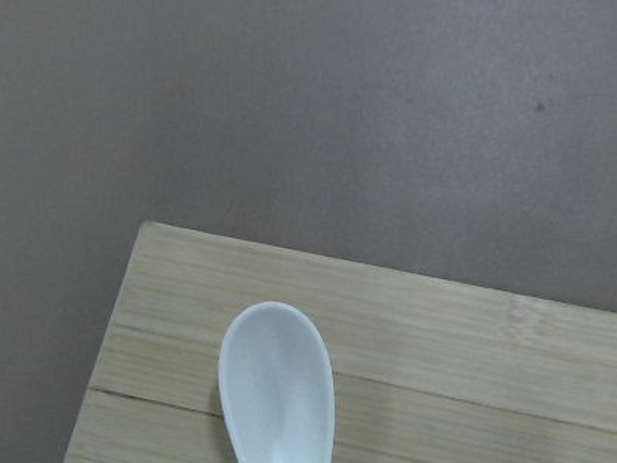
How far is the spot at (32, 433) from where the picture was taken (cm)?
It's roughly 24.8 centimeters from the lens.
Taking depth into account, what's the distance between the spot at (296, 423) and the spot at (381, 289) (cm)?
Around 5.7 centimeters, point to point.
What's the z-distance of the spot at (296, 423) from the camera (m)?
Close to 0.219 meters.
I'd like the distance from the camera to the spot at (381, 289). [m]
Looks like 0.246 meters.
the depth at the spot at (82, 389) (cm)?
Somewhere near 25.3 centimeters.
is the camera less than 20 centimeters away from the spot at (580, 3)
no
